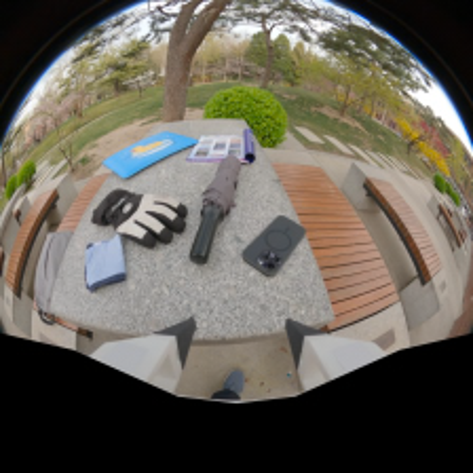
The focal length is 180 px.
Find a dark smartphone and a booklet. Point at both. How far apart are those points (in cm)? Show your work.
Dark smartphone: pixel (269, 252), depth ≈ 33.2 cm
Booklet: pixel (210, 148), depth ≈ 62.2 cm
Difference across the image ≈ 38.9 cm
Depth difference = 62.2 − 33.2 = 29.0 cm
Straight-line distance = √(difference across the image² + depth difference²) = √(38.9² + 29.0²) = 48.5 cm
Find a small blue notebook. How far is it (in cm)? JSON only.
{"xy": [131, 159], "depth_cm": 53.7}
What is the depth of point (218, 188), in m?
0.374
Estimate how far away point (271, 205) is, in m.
0.434
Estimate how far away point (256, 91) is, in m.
1.521
